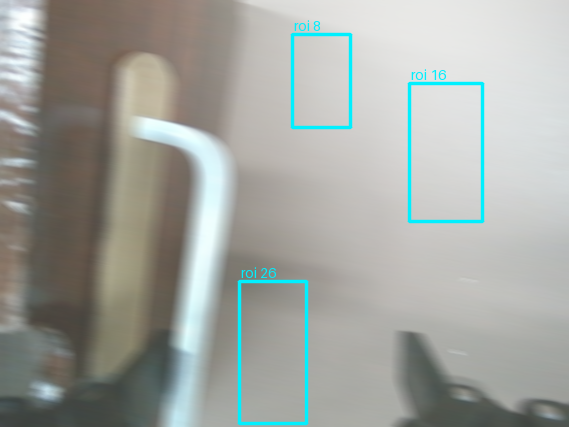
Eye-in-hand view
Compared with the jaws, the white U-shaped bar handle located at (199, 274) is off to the left.
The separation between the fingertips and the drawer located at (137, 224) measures 8cm.
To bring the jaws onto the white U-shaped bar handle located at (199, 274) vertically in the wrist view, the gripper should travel 4cm up.
